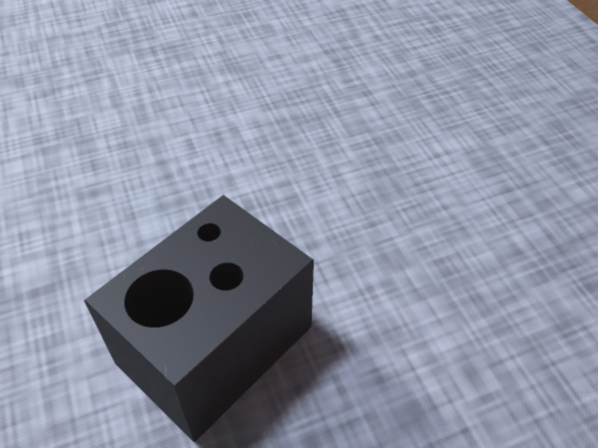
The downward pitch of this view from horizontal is 51 deg.
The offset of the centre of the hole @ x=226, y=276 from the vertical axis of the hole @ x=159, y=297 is 3 centimetres.
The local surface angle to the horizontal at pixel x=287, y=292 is 90 deg.
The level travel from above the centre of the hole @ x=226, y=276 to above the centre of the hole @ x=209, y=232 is 3 centimetres.
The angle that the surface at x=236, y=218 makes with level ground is 0 deg.
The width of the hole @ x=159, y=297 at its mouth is 3 centimetres.
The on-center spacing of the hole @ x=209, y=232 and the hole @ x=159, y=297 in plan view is 4 centimetres.
